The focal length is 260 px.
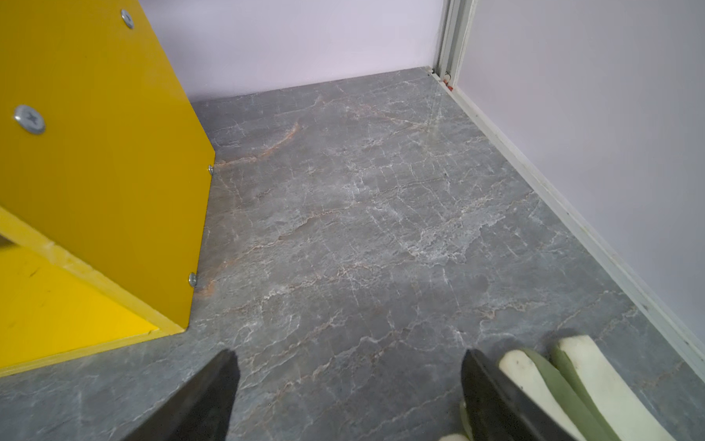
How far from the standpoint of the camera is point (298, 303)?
0.650 ft

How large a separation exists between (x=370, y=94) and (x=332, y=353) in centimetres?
32.7

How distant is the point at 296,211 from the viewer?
25.2 cm

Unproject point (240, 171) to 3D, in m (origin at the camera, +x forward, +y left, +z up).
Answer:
(0.289, 0.124, 0.051)

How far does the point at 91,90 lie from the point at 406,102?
324 mm

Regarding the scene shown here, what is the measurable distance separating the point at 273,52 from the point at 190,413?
438 mm

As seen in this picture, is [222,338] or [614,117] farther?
[614,117]

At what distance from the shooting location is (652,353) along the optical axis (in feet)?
0.56

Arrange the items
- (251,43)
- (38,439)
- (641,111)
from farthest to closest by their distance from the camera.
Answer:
(251,43), (641,111), (38,439)

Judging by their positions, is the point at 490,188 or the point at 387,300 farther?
the point at 490,188

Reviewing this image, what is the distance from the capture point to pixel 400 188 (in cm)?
26.4

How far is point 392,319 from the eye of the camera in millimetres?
189

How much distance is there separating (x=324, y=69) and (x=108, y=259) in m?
0.39

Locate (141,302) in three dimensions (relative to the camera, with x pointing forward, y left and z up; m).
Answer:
(0.150, 0.122, -0.044)

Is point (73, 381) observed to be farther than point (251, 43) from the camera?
No

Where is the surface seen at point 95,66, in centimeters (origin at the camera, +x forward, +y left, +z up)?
(13.7, 13.9, 7.7)

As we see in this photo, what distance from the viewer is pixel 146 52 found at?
0.619 feet

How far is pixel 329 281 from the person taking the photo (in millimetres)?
207

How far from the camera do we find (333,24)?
1.257 feet

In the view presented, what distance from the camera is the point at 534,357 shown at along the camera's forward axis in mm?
162

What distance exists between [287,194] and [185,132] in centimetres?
10.5

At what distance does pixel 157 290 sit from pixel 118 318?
2.17 inches

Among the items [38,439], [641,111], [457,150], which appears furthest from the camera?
[457,150]
